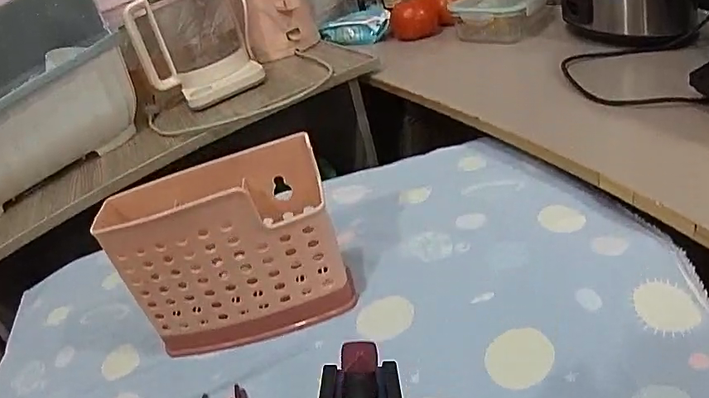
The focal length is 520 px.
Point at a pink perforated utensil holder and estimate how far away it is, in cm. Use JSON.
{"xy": [225, 250], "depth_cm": 39.0}
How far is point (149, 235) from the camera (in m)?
0.370
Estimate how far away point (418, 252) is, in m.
0.485
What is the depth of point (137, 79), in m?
0.814
